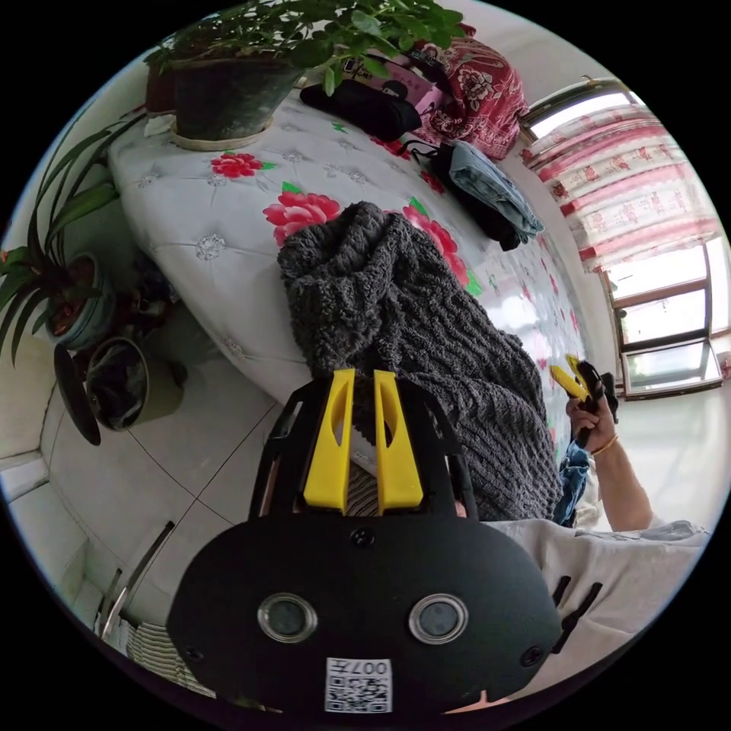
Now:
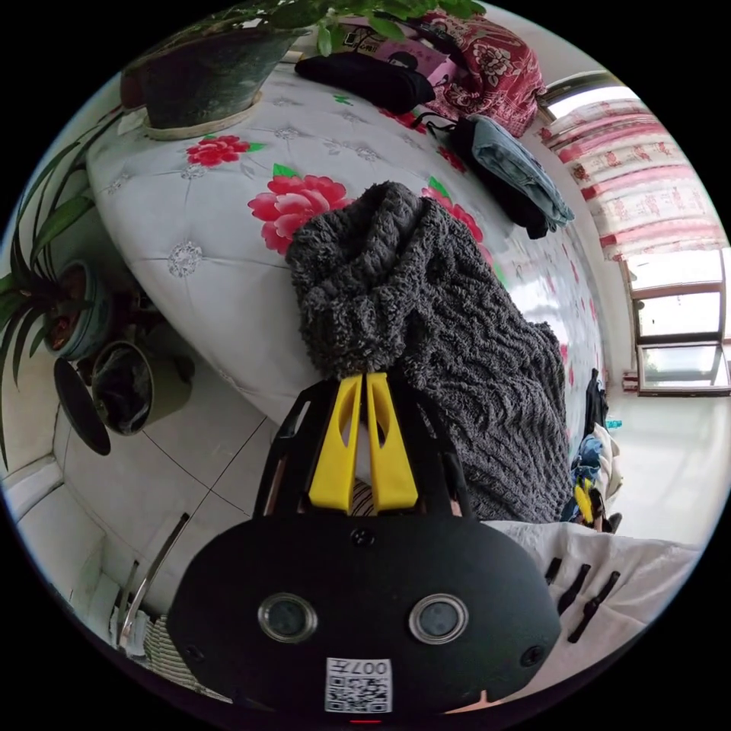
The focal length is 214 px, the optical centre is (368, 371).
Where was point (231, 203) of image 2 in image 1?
[249, 209]
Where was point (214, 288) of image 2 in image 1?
[233, 271]
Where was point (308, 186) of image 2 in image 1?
[310, 202]
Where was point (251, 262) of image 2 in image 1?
[263, 254]
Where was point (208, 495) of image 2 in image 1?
[194, 504]
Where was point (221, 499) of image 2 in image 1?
[207, 508]
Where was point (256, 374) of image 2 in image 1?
[262, 341]
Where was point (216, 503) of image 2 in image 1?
[202, 512]
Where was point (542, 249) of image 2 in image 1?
[518, 262]
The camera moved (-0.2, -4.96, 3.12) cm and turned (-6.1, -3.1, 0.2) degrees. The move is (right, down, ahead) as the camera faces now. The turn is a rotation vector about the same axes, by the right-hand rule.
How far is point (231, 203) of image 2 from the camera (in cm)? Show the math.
Same point in image 1: (249, 209)
Lens distortion: too large to triangulate
Depth ≈ 13.3 cm
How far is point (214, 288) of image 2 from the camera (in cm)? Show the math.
Same point in image 1: (233, 271)
Lens distortion: too large to triangulate
Depth ≈ 13.3 cm
